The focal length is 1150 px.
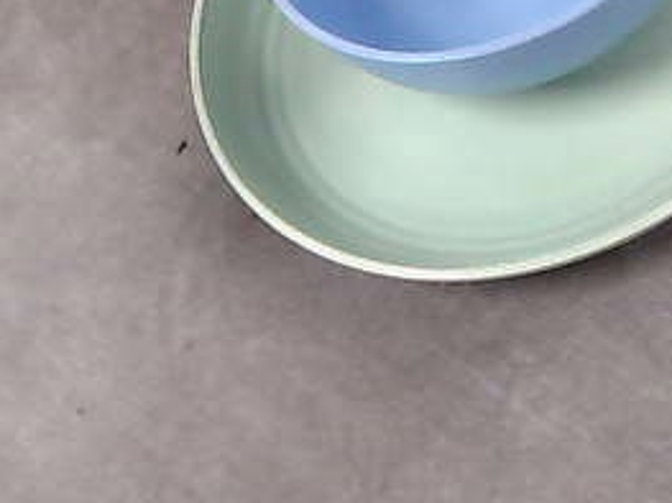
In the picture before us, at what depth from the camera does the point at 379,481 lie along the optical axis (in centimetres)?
32.8

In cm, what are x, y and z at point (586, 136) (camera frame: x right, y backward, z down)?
(7.2, -34.4, -3.3)

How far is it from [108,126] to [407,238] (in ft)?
0.443

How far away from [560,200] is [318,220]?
0.072 m

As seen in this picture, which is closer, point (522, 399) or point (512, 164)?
point (522, 399)

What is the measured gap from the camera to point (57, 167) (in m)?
0.423

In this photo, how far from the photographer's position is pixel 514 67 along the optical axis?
1.014ft

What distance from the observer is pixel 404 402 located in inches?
13.18

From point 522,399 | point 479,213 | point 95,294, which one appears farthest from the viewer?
point 95,294

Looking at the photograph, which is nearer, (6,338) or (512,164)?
(512,164)

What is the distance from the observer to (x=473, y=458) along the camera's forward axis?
0.320m

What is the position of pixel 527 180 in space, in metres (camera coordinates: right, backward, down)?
(0.056, -0.345, -0.021)

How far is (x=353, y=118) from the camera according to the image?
0.380 m

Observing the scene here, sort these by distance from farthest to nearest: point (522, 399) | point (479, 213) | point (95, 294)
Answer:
point (95, 294) → point (479, 213) → point (522, 399)

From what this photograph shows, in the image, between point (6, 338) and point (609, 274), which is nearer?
point (609, 274)

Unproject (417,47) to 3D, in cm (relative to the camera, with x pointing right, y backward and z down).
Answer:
(2.5, -36.5, -6.3)

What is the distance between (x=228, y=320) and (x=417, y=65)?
0.356ft

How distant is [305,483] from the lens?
0.336 meters

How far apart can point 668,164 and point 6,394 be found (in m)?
0.227

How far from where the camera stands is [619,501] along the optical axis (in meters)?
0.300

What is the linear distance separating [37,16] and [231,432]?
20.1 cm

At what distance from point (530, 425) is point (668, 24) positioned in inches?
4.98

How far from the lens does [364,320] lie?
0.351 meters
